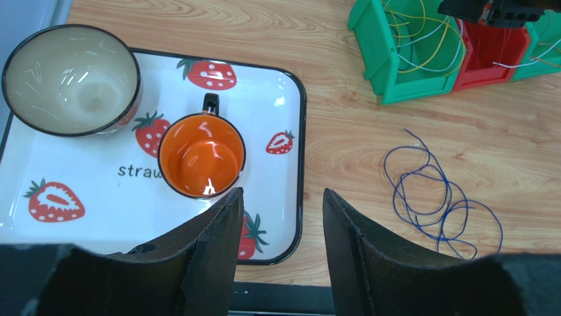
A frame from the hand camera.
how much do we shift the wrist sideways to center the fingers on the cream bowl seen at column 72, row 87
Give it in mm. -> About 255 millimetres left.
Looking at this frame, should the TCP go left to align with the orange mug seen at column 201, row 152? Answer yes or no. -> Yes
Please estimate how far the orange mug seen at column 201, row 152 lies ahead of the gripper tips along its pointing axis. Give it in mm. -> Approximately 158 millimetres.
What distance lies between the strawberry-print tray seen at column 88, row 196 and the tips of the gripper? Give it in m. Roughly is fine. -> 0.30 metres, roughly.
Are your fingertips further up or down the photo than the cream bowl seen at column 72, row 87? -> In the photo, the fingertips appear further down.
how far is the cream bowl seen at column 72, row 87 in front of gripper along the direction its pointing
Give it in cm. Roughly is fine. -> That'd be 20 centimetres.
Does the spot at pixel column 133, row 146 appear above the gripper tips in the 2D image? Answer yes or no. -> Yes.
